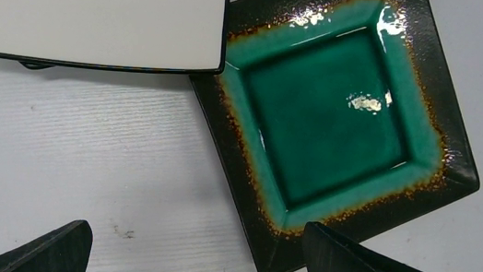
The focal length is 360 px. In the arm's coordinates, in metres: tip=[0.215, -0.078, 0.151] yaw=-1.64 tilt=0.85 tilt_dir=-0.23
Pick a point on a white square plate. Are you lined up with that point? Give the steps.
White square plate: pixel (76, 5)
Spot straight below the gripper: (171, 201)
Offset right in the picture: about -0.065 m
Offset up in the picture: about 0.132 m
Picture right, in the arm's axes = (cos(yaw), sin(yaw)) = (cos(-1.64), sin(-1.64)) = (-0.069, -0.998)
Picture up, in the arm's axes = (-sin(yaw), cos(yaw)) = (0.998, -0.069)
Move = offset right * picture right + offset up * picture up = -0.065 * (-0.069, -0.998) + 0.132 * (0.998, -0.069) = (0.136, 0.056) m
New position = tip + move = (0.215, -0.078) + (0.136, 0.056) = (0.351, -0.022) m
Distance to move = sqrt(0.136^2 + 0.056^2) = 0.147 m
Lined up (within 0.02 m)? 0.147 >= 0.02, so no
